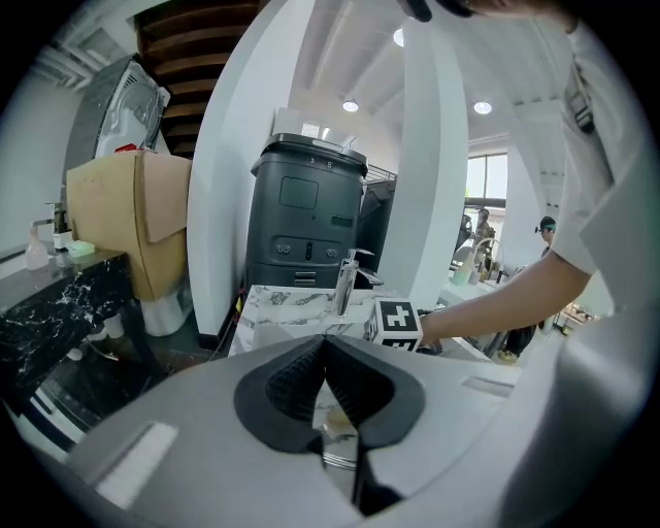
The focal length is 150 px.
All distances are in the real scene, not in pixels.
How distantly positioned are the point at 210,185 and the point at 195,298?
0.479m

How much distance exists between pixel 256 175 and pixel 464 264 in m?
1.280

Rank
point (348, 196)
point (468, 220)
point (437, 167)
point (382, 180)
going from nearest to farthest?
1. point (437, 167)
2. point (348, 196)
3. point (382, 180)
4. point (468, 220)

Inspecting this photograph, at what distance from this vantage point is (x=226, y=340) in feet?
2.259

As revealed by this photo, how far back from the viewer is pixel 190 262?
0.516 m

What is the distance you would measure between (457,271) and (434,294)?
436mm

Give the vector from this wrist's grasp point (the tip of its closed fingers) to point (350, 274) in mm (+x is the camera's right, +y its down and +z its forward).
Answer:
(48, -23, 246)

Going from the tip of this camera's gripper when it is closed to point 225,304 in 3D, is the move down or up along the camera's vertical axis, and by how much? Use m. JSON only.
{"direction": "down", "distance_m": 0.184}

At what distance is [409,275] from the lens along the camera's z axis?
0.555 meters

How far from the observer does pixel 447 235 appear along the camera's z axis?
512mm

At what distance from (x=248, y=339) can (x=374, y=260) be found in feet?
3.119

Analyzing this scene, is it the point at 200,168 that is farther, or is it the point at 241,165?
the point at 241,165

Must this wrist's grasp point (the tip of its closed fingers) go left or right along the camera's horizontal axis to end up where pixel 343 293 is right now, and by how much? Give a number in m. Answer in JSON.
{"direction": "right", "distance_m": 0.036}

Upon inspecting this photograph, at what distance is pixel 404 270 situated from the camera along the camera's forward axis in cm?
58.3

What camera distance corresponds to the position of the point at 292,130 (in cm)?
137.2

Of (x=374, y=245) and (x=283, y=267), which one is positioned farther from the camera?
(x=374, y=245)

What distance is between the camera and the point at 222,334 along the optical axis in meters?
0.671

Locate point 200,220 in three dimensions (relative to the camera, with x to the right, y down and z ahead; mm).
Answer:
(-473, -157, 486)

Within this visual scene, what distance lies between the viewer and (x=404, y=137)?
57.6cm

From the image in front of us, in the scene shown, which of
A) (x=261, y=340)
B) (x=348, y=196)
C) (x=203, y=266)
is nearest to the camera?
(x=261, y=340)

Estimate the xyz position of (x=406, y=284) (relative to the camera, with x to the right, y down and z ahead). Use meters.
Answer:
(0.317, 0.089, 0.566)

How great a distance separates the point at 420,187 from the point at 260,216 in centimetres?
66.8

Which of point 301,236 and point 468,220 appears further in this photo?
point 468,220

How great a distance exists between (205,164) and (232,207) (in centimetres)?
32.3

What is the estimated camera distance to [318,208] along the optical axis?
67.1 cm

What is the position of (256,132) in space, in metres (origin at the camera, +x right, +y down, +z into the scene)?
(-0.478, -0.891, 0.837)

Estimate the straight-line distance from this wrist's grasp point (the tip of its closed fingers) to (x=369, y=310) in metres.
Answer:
0.357
